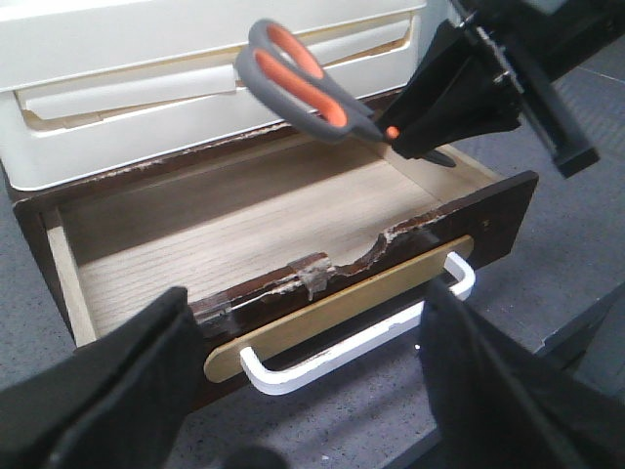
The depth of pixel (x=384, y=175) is 46.9 centimeters.
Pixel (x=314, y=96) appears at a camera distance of 26.4 centimeters.
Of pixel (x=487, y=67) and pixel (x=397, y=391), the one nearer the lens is pixel (x=487, y=67).
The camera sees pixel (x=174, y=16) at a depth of 29.2 centimeters.
